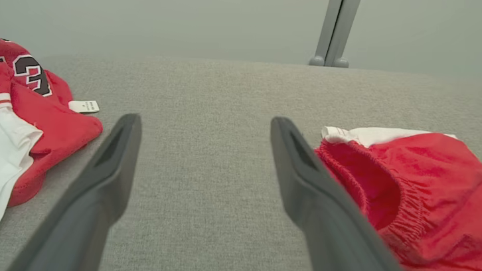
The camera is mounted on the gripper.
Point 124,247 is zero inches above the work surface.
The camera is nine inches above the work surface.
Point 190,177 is zero inches above the work surface.
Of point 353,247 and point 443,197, point 353,247 is higher.
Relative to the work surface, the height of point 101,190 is seven inches.
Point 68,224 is seven inches above the work surface.
